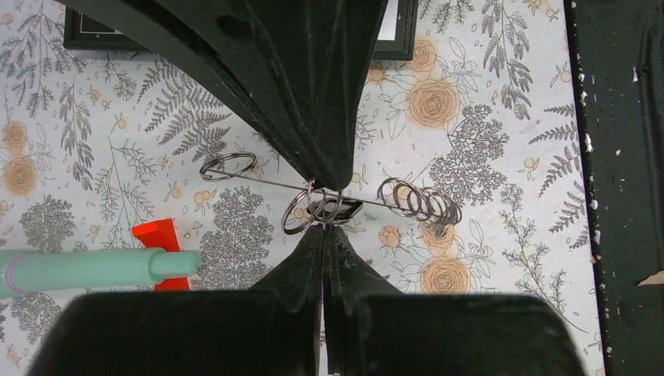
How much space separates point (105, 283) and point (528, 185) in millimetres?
366

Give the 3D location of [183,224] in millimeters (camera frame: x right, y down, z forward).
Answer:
(-139, 34, 316)

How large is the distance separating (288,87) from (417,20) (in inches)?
9.42

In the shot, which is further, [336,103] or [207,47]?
[336,103]

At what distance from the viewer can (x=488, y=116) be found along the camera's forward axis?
10.79 inches

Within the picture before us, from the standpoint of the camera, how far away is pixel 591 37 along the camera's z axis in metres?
0.261

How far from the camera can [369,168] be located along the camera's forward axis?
28.9 cm

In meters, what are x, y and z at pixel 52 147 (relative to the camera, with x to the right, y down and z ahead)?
(-0.282, -0.041, 0.339)

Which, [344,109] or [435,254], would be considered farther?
[435,254]

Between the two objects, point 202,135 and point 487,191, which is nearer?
point 487,191

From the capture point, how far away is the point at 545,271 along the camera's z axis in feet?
0.875

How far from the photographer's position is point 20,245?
1.131 feet

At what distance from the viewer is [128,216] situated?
0.325m

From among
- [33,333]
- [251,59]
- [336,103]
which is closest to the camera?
[251,59]

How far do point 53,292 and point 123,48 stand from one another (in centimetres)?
25.2

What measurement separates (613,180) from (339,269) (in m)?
0.274

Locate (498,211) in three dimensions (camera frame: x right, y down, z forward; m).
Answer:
(0.135, 0.019, 0.273)

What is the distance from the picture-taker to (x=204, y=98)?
31.2 cm

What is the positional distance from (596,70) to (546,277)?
0.167 metres

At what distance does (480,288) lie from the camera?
275 millimetres

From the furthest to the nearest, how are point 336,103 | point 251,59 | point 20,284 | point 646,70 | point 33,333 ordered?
point 33,333, point 20,284, point 646,70, point 336,103, point 251,59

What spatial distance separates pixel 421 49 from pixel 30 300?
45.1cm

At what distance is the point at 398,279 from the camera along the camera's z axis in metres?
0.285
